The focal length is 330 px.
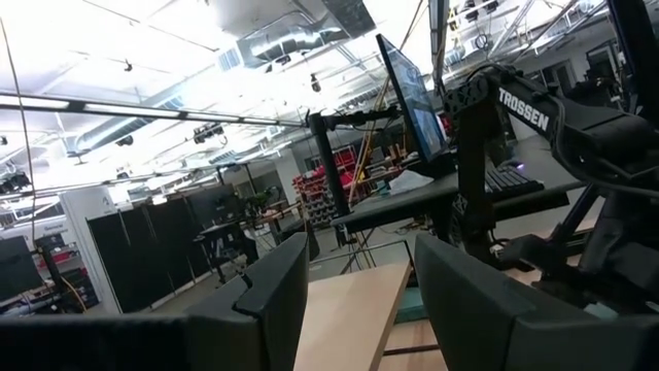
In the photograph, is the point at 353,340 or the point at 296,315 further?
the point at 353,340

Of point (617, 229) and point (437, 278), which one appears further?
point (617, 229)

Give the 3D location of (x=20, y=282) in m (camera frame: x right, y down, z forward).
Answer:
(-2.283, 0.682, 2.416)

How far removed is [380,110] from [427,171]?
0.544 m

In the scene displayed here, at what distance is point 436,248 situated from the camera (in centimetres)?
9.2

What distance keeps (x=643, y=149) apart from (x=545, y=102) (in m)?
0.108

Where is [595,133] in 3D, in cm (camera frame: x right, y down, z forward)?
(25.7, -5.5, 32.2)

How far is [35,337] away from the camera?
3.5 cm

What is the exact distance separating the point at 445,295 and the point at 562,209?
1291mm

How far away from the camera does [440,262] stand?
0.281ft

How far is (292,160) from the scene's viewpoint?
15.965 ft

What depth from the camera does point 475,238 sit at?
2.331 ft

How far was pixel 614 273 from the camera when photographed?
0.994 ft

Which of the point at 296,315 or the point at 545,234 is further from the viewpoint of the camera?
the point at 545,234

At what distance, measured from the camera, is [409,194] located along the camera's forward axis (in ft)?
4.970

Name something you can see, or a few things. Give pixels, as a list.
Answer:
- monitor (413, 98)

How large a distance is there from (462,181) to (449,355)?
0.604 metres

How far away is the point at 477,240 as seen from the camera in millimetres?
711
